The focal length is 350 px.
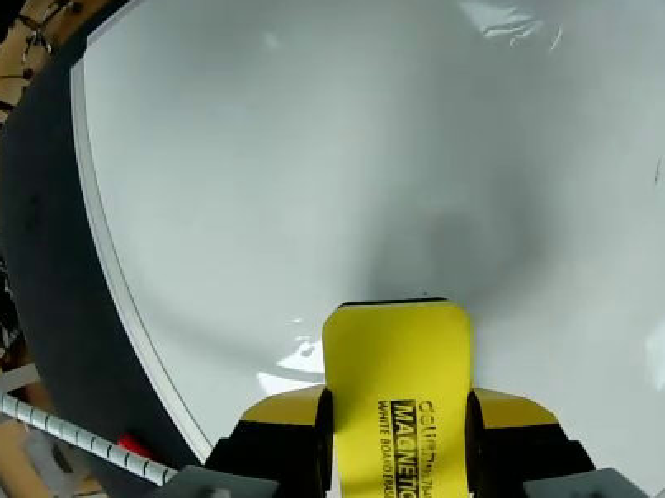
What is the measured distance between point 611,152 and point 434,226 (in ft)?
0.394

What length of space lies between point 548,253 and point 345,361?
123 mm

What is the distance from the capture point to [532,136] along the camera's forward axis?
15.8 cm

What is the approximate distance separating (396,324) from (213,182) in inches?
5.18

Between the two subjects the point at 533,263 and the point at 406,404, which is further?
the point at 533,263

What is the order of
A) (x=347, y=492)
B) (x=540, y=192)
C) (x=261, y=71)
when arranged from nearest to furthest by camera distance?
(x=347, y=492) < (x=540, y=192) < (x=261, y=71)

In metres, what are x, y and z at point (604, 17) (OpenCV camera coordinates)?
(0.181, -0.167, 0.146)

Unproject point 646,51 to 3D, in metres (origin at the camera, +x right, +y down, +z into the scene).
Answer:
(0.215, -0.145, 0.140)

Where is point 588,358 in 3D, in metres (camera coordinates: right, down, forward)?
(0.142, 0.065, 0.151)

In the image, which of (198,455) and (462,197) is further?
(198,455)

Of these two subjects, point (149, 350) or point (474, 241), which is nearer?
point (474, 241)

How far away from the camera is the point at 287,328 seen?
0.584 feet

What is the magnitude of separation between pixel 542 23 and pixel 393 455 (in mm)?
245

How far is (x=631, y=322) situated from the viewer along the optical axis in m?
0.146

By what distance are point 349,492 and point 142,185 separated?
0.197 meters

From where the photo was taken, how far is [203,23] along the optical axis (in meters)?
0.191

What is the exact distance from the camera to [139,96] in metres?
0.197

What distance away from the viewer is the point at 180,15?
7.67 inches

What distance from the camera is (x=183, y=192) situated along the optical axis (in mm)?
188

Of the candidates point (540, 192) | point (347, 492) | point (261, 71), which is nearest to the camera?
point (347, 492)

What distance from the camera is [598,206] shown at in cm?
15.1

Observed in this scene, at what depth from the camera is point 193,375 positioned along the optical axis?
0.616 feet

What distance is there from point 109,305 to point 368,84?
0.214 m
